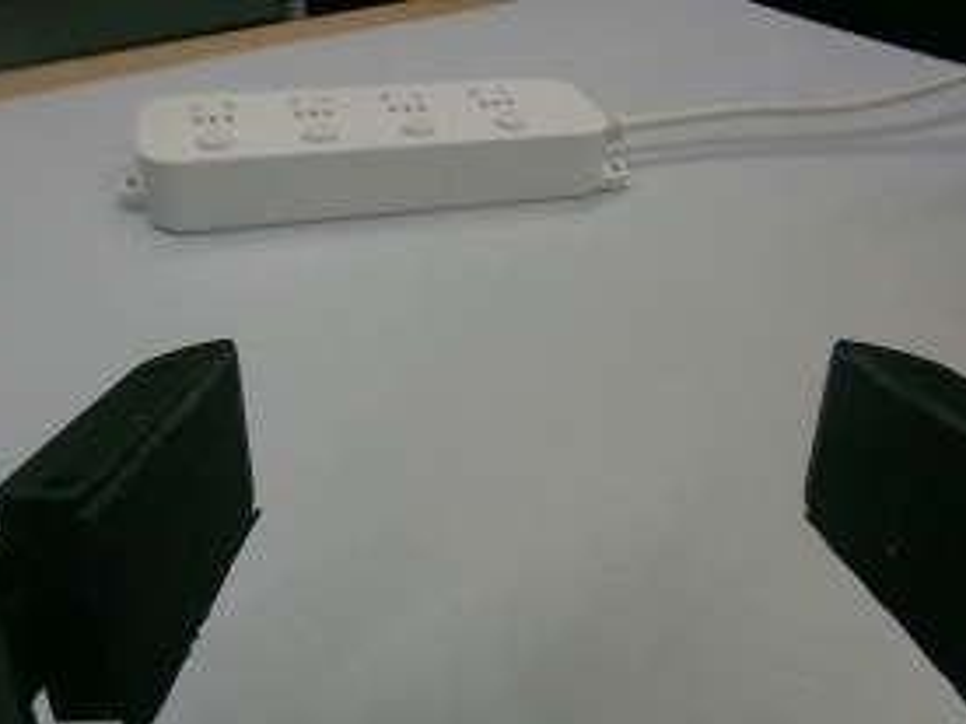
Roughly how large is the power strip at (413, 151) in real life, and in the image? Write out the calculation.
True span ≈ 19.9 cm
Edges: (136, 165), (608, 142)
Span in the image = √((608 − 136)² + (165 − 142)²) = 473 px
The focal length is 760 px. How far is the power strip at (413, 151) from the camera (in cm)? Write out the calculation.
Depth = focal length × true span / span in the image = 760 × 19.9 / 473 = 32.0 cm
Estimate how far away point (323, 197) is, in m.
0.321
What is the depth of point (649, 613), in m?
0.194
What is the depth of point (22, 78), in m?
0.440
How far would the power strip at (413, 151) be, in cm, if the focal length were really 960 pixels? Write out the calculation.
Depth = focal length × true span / span in the image = 960 × 19.9 / 473 = 40.4 cm
